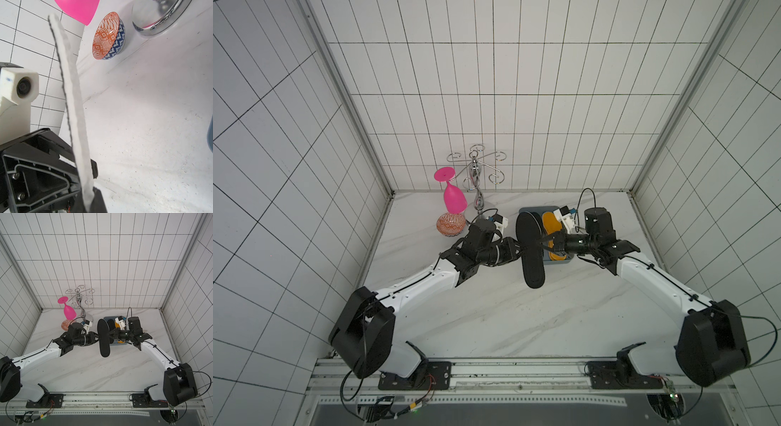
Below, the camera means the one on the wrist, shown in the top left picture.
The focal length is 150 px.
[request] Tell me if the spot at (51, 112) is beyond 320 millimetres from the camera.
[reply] Yes.
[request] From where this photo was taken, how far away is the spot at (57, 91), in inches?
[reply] 29.1 inches from the camera.
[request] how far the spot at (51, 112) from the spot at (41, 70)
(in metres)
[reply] I'd say 0.199 metres.
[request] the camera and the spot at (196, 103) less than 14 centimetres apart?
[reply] No.
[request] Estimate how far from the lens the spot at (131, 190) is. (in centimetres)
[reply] Around 32.7 centimetres.
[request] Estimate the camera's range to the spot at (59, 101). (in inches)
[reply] Estimated at 29.7 inches.
